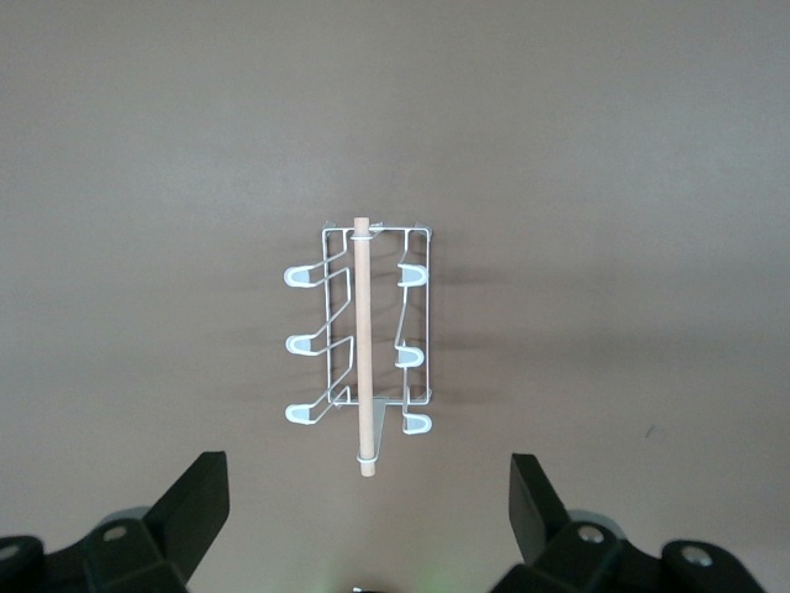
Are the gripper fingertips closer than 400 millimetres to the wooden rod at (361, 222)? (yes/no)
yes

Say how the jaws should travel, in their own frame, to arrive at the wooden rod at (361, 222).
24 millimetres to the left, 109 millimetres up and 272 millimetres forward

